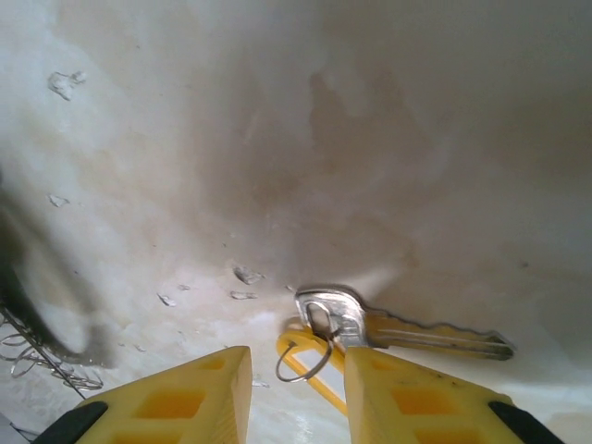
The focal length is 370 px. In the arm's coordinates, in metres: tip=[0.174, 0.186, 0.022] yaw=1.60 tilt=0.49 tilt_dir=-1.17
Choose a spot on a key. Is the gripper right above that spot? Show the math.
Key: pixel (407, 334)
Where the gripper would land: (319, 325)
Gap right in the image ~ 0.023 m
Gap up in the image ~ 0.008 m (as if seen from straight overhead; perspective puts the point's pixel below the landing spot)
Image right, in the arm's axes = (cos(yaw), sin(yaw)) = (cos(1.60), sin(1.60)) = (-0.029, 1.000)
Image up, in the arm's axes = (-sin(yaw), cos(yaw)) = (-1.000, -0.029)
Move = gap right * image right + gap up * image up = 0.023 * (-0.029, 1.000) + 0.008 * (-1.000, -0.029) = (-0.009, 0.023) m
Target = tip + move = (0.174, 0.186) + (-0.009, 0.023) = (0.165, 0.209) m
Length of the move = sqrt((-0.009)**2 + 0.023**2) = 0.025 m
Lined up (within 0.02 m)? 0.025 >= 0.02, so no
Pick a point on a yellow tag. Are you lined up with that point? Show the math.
Yellow tag: pixel (319, 381)
Where the gripper would land: (319, 325)
Gap right in the image ~ 0.002 m
Gap up in the image ~ -0.027 m
Image right, in the arm's axes = (cos(yaw), sin(yaw)) = (cos(1.60), sin(1.60)) = (-0.029, 1.000)
Image up, in the arm's axes = (-sin(yaw), cos(yaw)) = (-1.000, -0.029)
Move = gap right * image right + gap up * image up = 0.002 * (-0.029, 1.000) + (-0.027) * (-1.000, -0.029) = (0.027, 0.003) m
Target = tip + move = (0.174, 0.186) + (0.027, 0.003) = (0.201, 0.189) m
Length of the move = sqrt(0.027**2 + 0.003**2) = 0.027 m
Lined up (within 0.02 m)? 0.027 >= 0.02, so no
